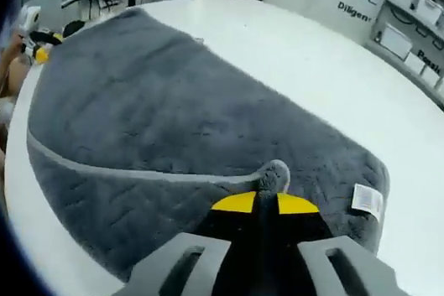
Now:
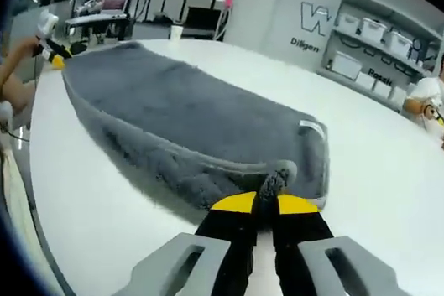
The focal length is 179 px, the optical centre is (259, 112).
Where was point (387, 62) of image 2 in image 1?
[438, 47]
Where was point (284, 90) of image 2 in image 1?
[330, 86]
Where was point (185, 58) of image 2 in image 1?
[194, 27]
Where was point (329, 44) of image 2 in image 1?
[380, 14]
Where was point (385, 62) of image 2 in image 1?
[436, 46]
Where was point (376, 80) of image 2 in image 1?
[425, 65]
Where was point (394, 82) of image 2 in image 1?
[442, 71]
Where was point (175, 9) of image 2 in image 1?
out of view
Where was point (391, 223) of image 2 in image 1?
out of view
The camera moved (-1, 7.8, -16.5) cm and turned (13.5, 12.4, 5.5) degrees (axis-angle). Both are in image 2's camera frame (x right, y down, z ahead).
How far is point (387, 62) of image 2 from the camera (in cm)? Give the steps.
In image 1: (438, 47)
Lens distortion: too large to triangulate
Depth ≈ 209.4 cm
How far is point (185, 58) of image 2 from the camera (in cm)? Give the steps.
In image 1: (194, 27)
Lens distortion: too large to triangulate
Depth ≈ 54.3 cm
